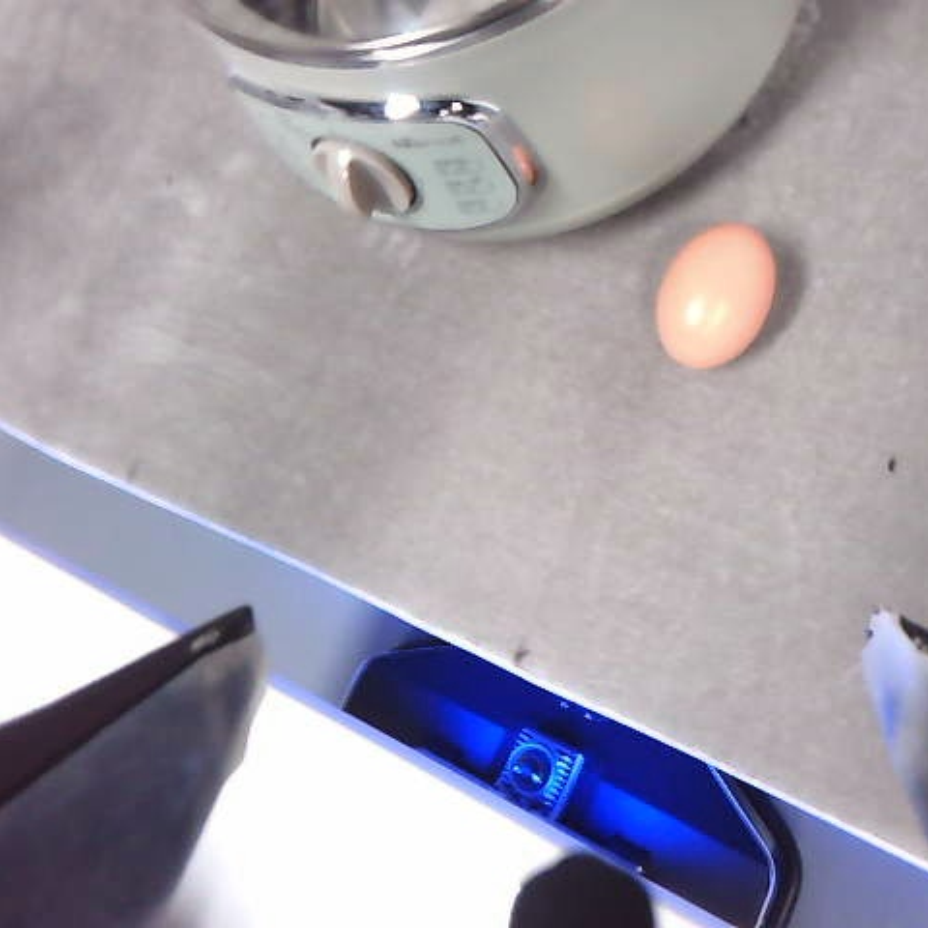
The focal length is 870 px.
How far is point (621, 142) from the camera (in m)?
0.322
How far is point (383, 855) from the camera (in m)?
0.352
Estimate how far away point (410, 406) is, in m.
0.396
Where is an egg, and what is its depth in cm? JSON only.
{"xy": [714, 298], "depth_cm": 32.9}
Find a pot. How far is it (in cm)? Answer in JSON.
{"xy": [553, 99], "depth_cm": 29.1}
